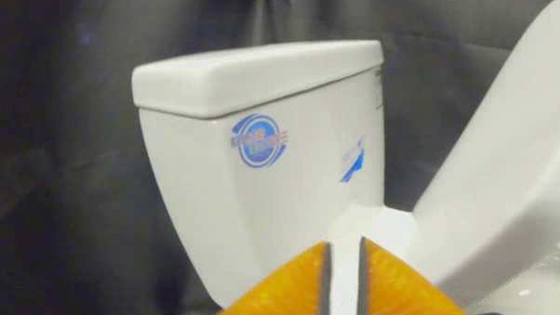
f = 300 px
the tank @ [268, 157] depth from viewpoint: 23.4 cm
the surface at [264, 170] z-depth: 23.5 cm
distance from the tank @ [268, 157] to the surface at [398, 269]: 14.5 cm
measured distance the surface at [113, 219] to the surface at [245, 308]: 51.1 cm
